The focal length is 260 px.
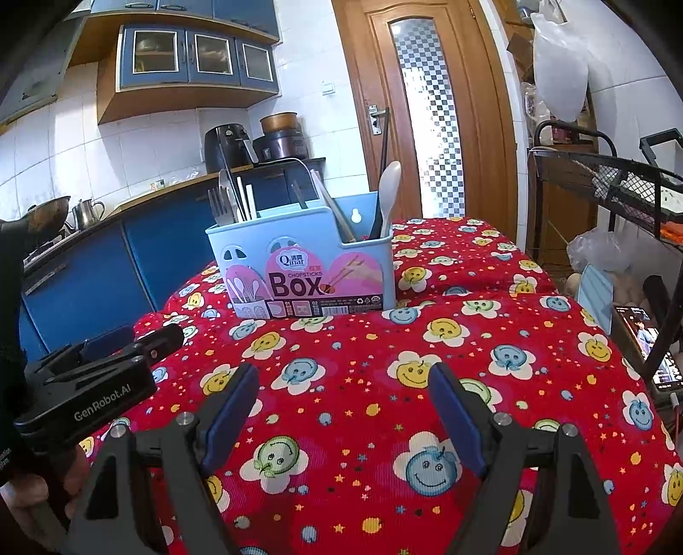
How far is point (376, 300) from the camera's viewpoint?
0.833 ft

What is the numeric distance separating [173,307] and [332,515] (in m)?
0.386

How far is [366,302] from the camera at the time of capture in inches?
10.06

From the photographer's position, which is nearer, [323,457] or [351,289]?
[323,457]

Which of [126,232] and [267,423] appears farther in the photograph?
[126,232]

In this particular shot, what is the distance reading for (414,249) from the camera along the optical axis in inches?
14.76

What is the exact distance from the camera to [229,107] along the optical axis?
1287mm

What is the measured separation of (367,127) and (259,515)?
1.585 metres

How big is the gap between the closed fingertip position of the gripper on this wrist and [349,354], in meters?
0.074

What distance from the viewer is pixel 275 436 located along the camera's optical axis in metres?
0.144

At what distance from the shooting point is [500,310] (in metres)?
0.210

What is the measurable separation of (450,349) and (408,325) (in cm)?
4.7

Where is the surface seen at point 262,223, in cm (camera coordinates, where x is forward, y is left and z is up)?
(22.7, 7.4, 6.8)

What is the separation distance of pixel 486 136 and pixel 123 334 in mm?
1557

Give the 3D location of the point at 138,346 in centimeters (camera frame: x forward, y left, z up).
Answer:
(11.4, 11.6, -2.8)

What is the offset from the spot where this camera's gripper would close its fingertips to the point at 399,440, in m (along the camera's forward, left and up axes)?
(-0.001, -0.031, -0.044)

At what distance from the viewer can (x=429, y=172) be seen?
1273 millimetres

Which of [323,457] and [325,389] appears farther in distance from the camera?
[325,389]

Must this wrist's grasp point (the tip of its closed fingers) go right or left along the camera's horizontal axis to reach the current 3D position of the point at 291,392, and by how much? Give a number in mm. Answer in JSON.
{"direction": "left", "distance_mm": 37}

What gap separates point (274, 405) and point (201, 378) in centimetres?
8.7

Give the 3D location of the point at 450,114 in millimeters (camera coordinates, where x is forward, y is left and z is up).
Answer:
(1050, -574, 964)

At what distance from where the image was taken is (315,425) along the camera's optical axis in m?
0.148

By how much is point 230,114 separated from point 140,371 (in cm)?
186.6

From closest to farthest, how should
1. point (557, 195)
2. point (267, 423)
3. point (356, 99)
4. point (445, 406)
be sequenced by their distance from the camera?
point (445, 406), point (267, 423), point (557, 195), point (356, 99)

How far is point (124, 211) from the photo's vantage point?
0.520 m

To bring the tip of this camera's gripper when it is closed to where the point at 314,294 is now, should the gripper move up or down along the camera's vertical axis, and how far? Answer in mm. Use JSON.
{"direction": "up", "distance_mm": 39}

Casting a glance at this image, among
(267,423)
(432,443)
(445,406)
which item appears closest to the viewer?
(445,406)
